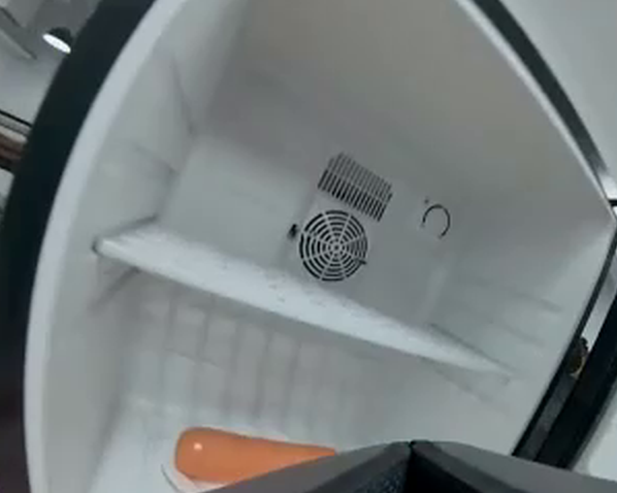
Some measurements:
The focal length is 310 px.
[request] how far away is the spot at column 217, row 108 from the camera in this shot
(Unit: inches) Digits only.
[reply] 11.0
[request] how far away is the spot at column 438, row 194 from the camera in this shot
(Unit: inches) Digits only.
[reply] 14.3
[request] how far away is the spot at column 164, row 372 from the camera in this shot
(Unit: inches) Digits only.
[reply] 12.4
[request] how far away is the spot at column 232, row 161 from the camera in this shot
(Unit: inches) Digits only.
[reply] 11.8
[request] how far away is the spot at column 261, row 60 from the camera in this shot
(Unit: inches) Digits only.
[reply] 10.4
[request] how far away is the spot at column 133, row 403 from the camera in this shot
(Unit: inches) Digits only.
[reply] 11.8
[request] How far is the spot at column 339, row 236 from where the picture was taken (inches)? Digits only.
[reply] 13.5
